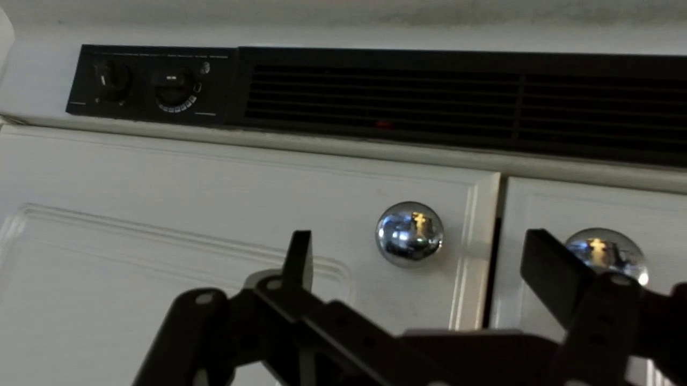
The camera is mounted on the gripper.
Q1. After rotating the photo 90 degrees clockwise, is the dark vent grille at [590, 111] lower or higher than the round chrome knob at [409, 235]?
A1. lower

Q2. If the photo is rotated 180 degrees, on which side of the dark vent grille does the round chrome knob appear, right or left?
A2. right

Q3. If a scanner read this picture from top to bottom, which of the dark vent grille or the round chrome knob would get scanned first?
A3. the dark vent grille

